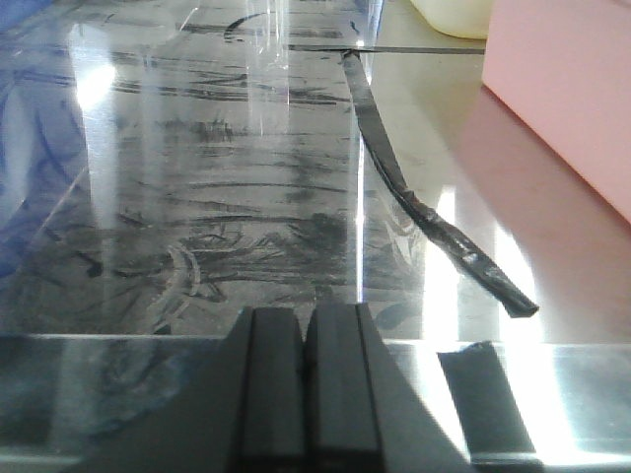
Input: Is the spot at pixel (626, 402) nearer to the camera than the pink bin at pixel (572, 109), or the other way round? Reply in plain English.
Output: Depth-wise, of the pink bin at pixel (572, 109) and the spot at pixel (626, 402), the nearer is the spot at pixel (626, 402).
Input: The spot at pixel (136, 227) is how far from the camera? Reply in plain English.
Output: The spot at pixel (136, 227) appears at a camera distance of 218 mm.
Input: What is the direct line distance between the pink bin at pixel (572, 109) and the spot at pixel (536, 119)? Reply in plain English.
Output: The Euclidean distance from the pink bin at pixel (572, 109) to the spot at pixel (536, 119) measures 37 mm.
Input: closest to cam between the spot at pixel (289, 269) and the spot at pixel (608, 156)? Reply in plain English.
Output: Of the spot at pixel (289, 269) and the spot at pixel (608, 156), the camera is closer to the spot at pixel (289, 269).
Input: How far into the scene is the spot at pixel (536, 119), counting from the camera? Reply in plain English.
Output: Looking through the camera, the spot at pixel (536, 119) is about 305 mm away.
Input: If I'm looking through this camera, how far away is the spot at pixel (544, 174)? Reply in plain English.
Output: The distance between the lens and the spot at pixel (544, 174) is 270 mm.
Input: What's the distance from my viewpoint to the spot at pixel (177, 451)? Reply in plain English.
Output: The distance between the lens and the spot at pixel (177, 451) is 62 mm.
